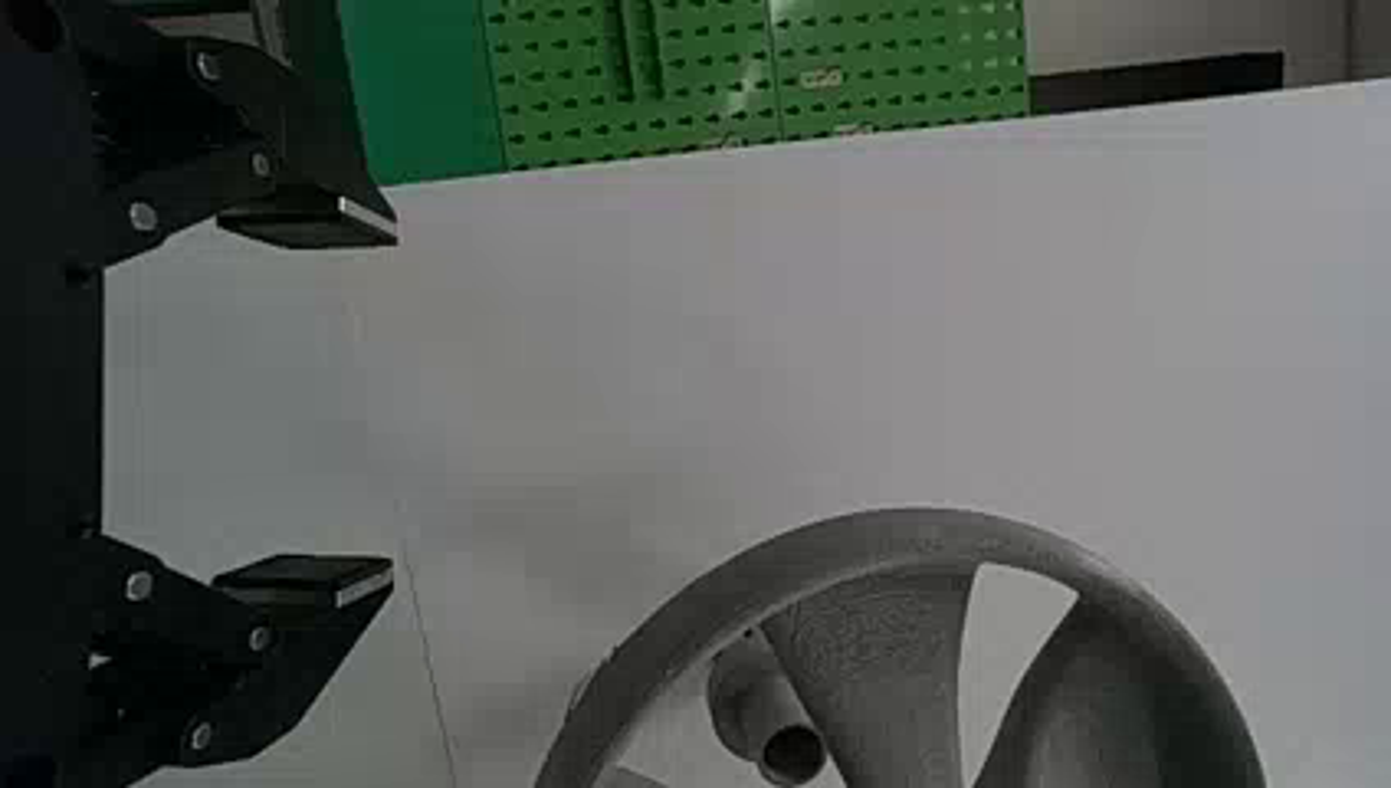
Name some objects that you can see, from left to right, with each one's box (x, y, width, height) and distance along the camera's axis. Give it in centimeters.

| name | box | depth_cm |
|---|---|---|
| green pegboard | [482, 0, 299, 171] | 113.6 |
| gray metal wheel | [538, 509, 725, 279] | 24.6 |
| green pegboard | [771, 0, 259, 138] | 119.6 |

